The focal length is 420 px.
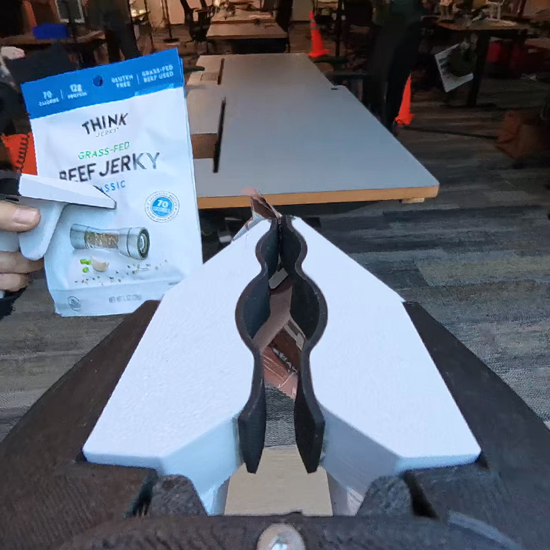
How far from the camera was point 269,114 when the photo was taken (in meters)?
1.646

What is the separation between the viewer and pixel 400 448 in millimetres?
66

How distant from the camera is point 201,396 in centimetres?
7.4

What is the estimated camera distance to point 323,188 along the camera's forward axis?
1.055 metres

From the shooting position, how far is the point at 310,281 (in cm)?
10.1

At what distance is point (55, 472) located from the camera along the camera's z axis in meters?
0.063

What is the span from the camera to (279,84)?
212.2 cm

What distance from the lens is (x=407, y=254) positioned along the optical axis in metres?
2.139
